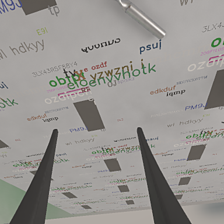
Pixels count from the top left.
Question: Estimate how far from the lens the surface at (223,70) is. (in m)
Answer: 0.230 metres

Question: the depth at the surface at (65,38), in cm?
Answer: 17.2 centimetres

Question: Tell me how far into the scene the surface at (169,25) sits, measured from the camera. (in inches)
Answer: 7.0 inches

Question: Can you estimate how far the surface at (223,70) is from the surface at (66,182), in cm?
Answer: 48.6 centimetres

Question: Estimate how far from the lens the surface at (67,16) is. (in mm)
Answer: 156 millimetres

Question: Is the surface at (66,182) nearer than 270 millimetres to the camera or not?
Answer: no

